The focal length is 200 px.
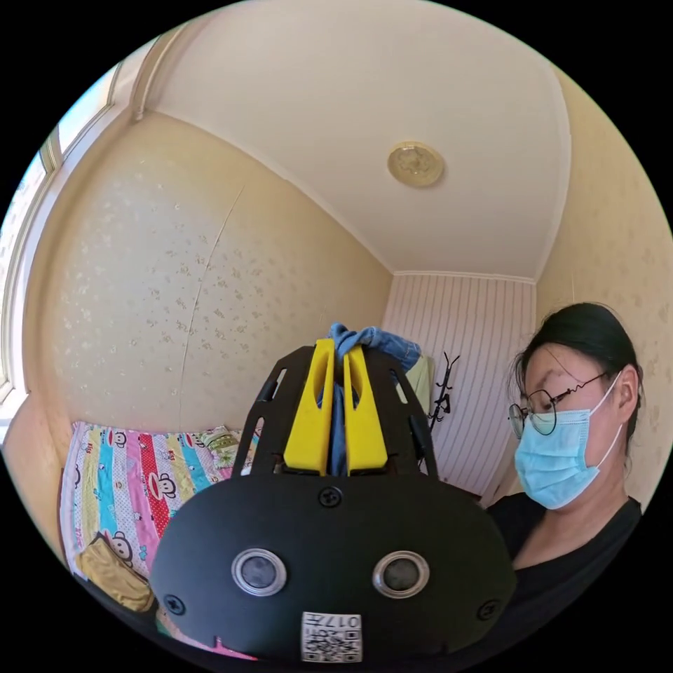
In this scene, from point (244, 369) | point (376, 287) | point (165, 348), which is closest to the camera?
point (165, 348)

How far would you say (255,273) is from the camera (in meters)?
1.388

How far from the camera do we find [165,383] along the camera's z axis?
3.334 ft

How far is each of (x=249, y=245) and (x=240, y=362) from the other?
908 mm

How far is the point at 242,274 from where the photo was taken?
1.323 meters

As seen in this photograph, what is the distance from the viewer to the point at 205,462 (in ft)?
3.124

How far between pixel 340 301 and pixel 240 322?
1013 millimetres

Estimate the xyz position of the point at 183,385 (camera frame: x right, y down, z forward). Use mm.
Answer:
(-1114, 296, 1111)

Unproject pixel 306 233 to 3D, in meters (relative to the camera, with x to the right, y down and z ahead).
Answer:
(-0.317, -1.010, 1.617)

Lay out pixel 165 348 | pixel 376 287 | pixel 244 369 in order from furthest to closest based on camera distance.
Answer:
1. pixel 376 287
2. pixel 244 369
3. pixel 165 348

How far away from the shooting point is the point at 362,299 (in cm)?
220.2

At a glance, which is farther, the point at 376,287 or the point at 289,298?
the point at 376,287

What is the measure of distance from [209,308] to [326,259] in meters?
1.148

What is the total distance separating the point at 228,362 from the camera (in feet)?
4.394

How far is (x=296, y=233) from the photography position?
1.554 m

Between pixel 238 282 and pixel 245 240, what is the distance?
0.337m

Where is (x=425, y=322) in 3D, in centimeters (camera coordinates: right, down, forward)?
(96.2, -24.1, 211.5)

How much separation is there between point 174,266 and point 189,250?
0.508 ft

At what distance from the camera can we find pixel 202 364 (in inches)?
47.37

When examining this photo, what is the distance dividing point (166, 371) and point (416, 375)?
2.177m

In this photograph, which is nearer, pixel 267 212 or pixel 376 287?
pixel 267 212

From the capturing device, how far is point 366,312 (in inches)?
89.19
